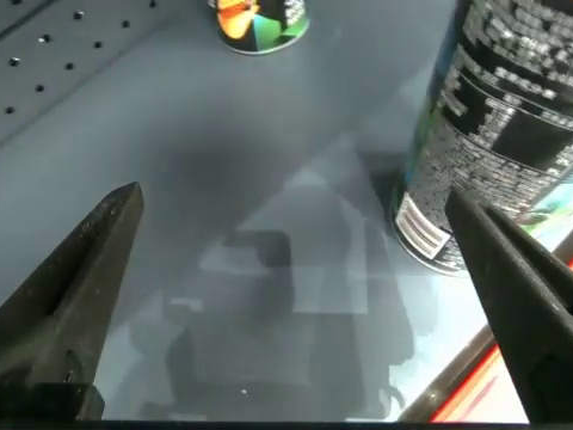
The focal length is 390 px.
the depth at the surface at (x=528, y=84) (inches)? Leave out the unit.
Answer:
3.6
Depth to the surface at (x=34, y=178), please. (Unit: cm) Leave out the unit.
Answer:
24.1
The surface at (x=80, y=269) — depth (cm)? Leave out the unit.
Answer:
8.7
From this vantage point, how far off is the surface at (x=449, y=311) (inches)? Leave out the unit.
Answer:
7.3
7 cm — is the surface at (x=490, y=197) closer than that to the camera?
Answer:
No.
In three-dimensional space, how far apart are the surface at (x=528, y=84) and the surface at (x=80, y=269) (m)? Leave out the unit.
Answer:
0.111
